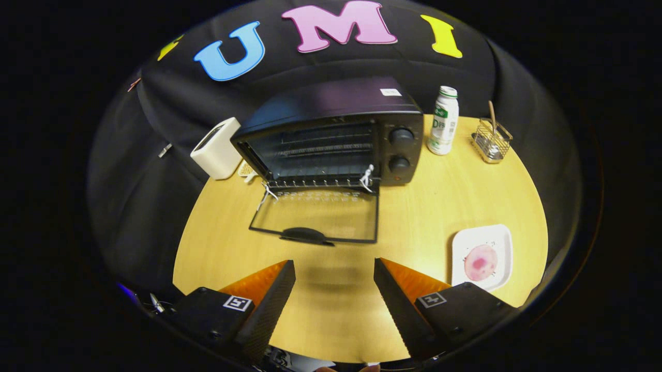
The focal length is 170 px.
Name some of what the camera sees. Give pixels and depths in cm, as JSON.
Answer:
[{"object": "blank-looking white sticker", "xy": [391, 92], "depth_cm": 23.5}, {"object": "white bottle", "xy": [444, 124], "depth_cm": 29.7}]

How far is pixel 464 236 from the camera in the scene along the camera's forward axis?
24.1 centimetres

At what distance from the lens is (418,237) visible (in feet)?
0.90

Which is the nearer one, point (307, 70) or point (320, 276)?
point (320, 276)

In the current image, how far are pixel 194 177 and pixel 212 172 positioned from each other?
346 mm

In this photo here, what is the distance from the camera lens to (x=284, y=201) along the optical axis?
403 mm

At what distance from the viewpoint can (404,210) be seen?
12.37 inches

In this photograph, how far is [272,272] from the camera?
0.12m

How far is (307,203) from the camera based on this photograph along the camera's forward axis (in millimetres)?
381

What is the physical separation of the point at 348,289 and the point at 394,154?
279 mm

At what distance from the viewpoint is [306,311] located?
0.783 feet

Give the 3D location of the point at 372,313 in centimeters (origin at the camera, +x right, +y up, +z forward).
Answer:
(6.3, -23.7, 21.3)

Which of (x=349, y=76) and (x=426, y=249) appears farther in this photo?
(x=349, y=76)

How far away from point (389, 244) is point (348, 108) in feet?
0.88

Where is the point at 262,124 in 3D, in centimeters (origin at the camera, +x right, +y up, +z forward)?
(-13.1, 14.1, 26.4)

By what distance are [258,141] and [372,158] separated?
0.25 metres

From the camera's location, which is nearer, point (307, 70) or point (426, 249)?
point (426, 249)

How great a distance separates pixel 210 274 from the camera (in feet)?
1.08
